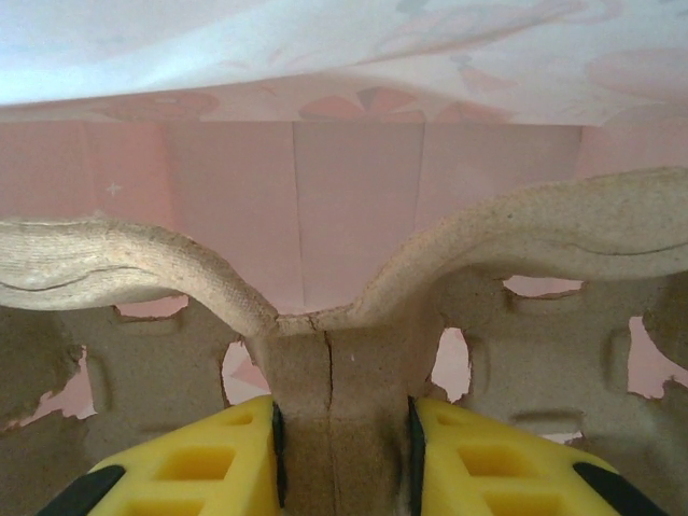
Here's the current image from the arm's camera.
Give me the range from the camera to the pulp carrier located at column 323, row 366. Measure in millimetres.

Its depth is about 79 mm.

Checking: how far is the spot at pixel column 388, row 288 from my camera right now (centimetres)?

Its depth is about 7.5 cm.

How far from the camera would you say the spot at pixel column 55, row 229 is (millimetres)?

The spot at pixel column 55, row 229 sits about 76 mm away.

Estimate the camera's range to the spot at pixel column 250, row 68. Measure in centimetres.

I'd estimate 20.1 cm.

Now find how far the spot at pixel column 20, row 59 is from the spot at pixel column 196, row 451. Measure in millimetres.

Just about 239 mm.

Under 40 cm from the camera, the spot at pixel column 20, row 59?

yes

